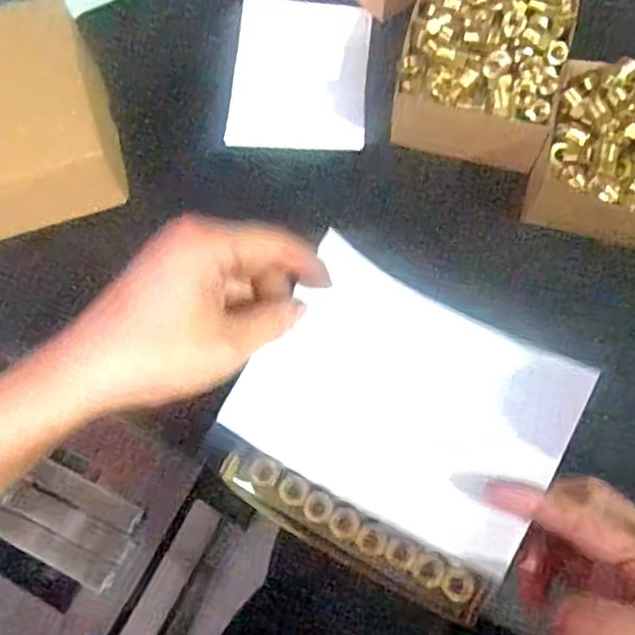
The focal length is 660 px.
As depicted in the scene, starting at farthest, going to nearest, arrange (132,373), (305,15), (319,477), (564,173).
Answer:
1. (305,15)
2. (564,173)
3. (319,477)
4. (132,373)

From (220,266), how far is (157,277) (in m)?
0.027

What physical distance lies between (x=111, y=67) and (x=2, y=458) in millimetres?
426

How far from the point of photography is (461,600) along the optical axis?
357 millimetres

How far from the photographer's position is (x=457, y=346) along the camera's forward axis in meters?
0.334

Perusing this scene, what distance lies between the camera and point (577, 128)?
1.501 ft

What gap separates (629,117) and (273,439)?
333 mm

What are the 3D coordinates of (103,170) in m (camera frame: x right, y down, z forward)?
(-0.157, -0.107, 0.481)

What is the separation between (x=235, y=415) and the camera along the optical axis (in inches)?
12.21

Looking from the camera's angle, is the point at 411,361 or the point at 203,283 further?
the point at 411,361

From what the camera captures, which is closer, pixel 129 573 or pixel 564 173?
pixel 564 173

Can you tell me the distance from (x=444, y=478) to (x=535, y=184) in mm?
284

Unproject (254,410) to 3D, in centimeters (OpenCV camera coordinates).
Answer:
(-3.0, 4.4, 31.5)

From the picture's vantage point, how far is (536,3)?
0.500 metres

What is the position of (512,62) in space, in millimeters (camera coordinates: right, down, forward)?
(140, -184, 475)

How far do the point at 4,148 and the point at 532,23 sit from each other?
0.394 m

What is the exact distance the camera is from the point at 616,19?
59.1 cm

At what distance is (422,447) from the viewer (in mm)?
322

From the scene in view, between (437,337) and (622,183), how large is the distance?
199 mm

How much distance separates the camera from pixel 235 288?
1.064ft

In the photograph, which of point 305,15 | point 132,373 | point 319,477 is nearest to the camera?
point 132,373

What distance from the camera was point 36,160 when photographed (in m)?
0.463
